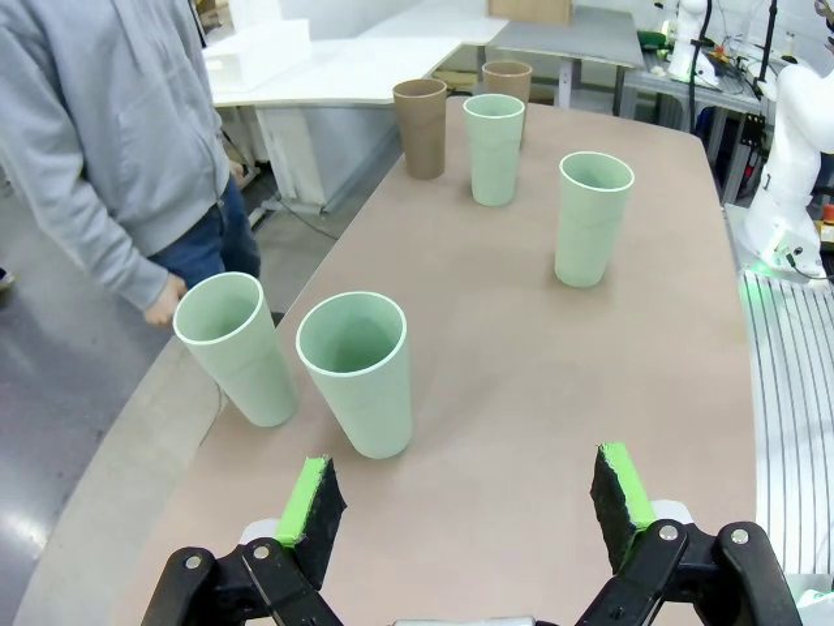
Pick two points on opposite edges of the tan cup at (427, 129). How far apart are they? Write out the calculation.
Physical size ~ 7.4 cm
Edge pixels: (400, 129), (445, 129)
Size in the image = 445 - 400 = 45 px
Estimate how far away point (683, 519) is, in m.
0.09
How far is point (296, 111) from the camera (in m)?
1.97
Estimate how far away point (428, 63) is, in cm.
127.0
